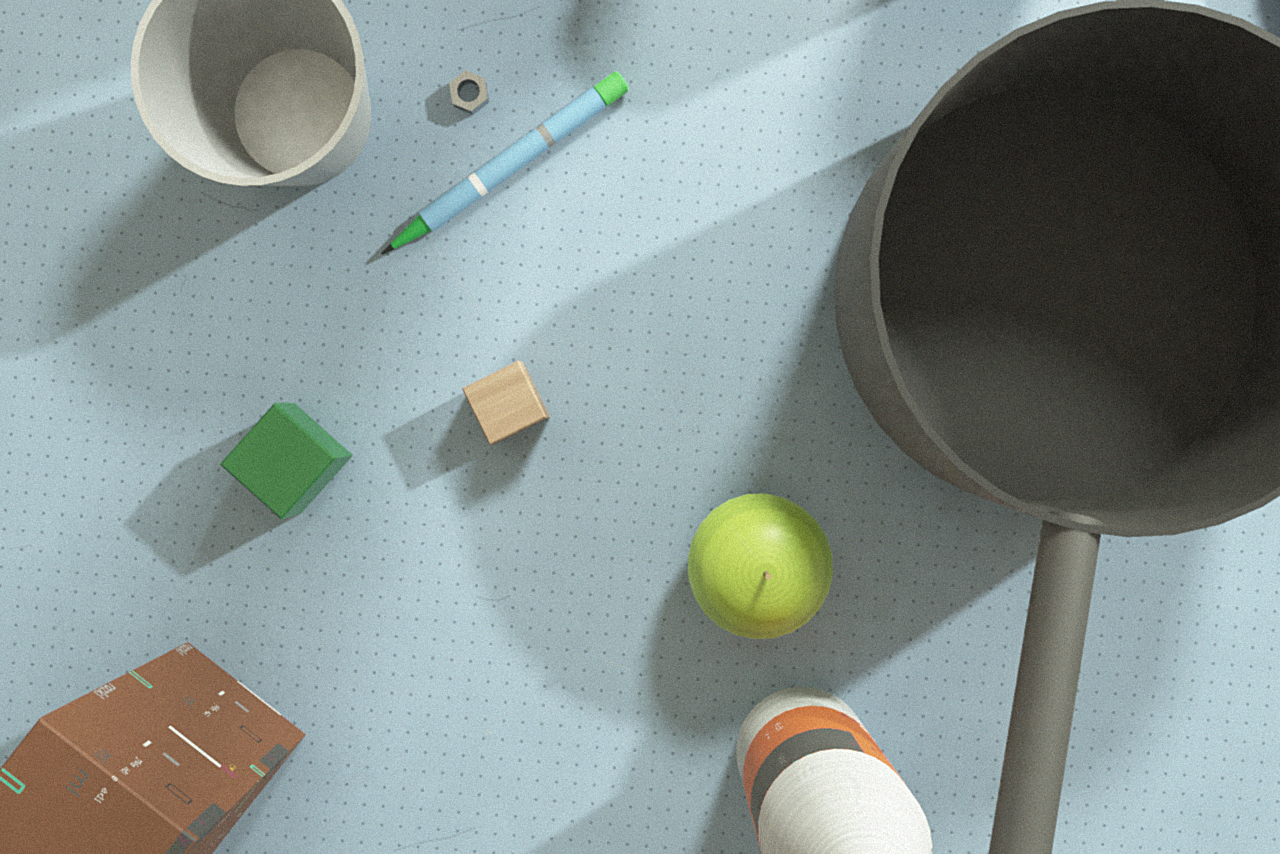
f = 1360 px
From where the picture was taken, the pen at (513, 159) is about 61 centimetres away.
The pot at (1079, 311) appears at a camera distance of 62 centimetres.
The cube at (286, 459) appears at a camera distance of 59 centimetres.
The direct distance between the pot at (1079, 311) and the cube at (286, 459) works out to 36 centimetres.
